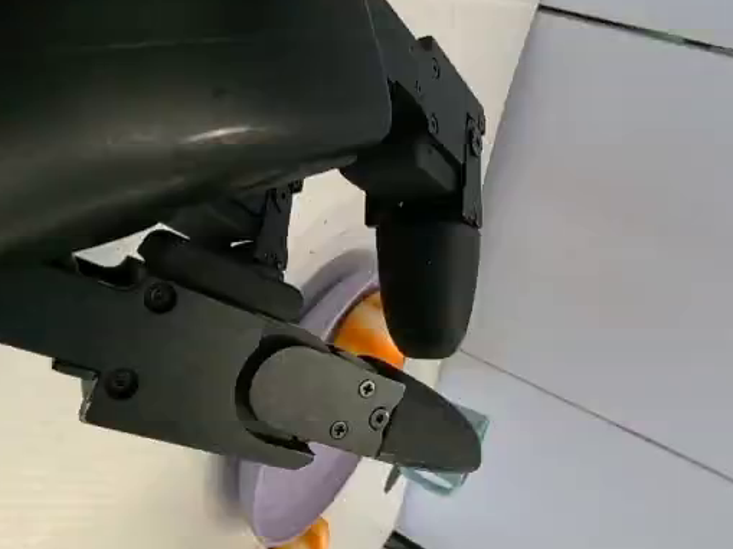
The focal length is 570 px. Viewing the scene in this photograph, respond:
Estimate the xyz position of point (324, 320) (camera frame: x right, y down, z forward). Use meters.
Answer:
(-0.023, 0.027, 0.327)

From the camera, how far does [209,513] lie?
0.339m

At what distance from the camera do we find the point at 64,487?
0.221 meters

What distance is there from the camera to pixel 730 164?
48.6 centimetres

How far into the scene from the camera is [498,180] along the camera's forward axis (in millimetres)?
619

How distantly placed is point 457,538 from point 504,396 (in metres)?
0.269

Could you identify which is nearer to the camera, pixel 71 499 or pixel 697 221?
pixel 71 499

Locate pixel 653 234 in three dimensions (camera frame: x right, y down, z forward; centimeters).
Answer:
(28.1, -4.0, 54.0)

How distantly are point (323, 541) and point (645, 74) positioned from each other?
19.53 inches

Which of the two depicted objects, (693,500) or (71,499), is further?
(693,500)

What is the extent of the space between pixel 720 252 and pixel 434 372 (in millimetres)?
354

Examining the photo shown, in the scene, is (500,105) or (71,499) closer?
(71,499)

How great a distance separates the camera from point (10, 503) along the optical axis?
0.659 feet

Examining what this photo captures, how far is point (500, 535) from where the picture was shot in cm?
76.9

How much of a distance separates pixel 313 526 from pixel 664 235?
1.369 feet

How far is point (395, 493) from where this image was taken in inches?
31.82

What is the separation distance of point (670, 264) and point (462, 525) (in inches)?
19.10

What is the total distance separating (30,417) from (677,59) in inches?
21.39

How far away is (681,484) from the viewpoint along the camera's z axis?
1.944ft

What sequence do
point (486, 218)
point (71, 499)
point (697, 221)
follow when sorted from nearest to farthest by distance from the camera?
point (71, 499), point (697, 221), point (486, 218)

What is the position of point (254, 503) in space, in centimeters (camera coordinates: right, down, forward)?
(-6.2, 12.9, 31.8)

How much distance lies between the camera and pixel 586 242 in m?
0.581

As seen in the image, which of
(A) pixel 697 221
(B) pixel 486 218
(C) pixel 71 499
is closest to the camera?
(C) pixel 71 499
